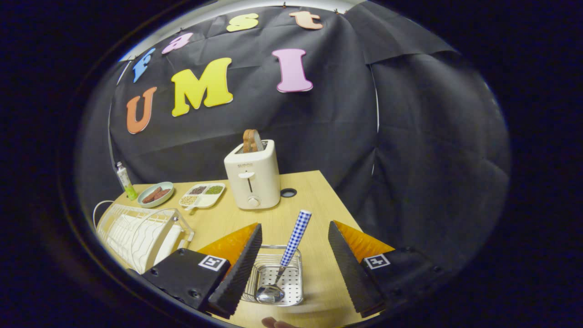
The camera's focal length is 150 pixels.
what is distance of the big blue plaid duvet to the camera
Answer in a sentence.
The camera can't see the big blue plaid duvet from here.

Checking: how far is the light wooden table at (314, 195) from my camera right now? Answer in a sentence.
The camera depth at the light wooden table at (314, 195) is 429 mm.

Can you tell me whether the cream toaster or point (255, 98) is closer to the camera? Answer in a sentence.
Between point (255, 98) and the cream toaster, the nearer to the camera turns out to be the cream toaster.

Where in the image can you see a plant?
I can't answer that: there isn't a plant in the photo.

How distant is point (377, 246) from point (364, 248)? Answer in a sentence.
Point (377, 246) lies at a distance from point (364, 248) of about 12 mm.

